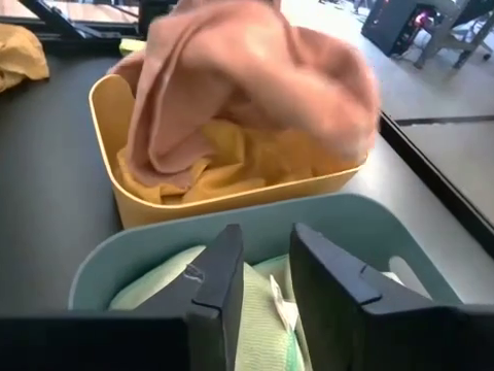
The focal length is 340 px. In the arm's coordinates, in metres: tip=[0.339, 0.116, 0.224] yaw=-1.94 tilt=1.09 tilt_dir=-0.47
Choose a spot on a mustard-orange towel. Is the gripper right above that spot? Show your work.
Mustard-orange towel: at (258, 155)
Going straight down, the gripper lands: below the picture
Error right in the picture ≈ 0.038 m
Error up in the picture ≈ 0.210 m
Picture right, in the arm's axes = (cos(yaw), sin(yaw)) = (cos(-1.94), sin(-1.94)) = (-0.361, -0.933)
Picture up, in the arm's axes = (-sin(yaw), cos(yaw)) = (0.933, -0.361)
Move = error right * picture right + error up * picture up = 0.038 * (-0.361, -0.933) + 0.210 * (0.933, -0.361) = (0.182, -0.111) m
Goal = tip + move = (0.339, 0.116) + (0.182, -0.111) = (0.521, 0.005) m
Length of the move = sqrt(0.182^2 + (-0.111)^2) = 0.213 m
Lined up (within 0.02 m)? 0.213 >= 0.02, so no
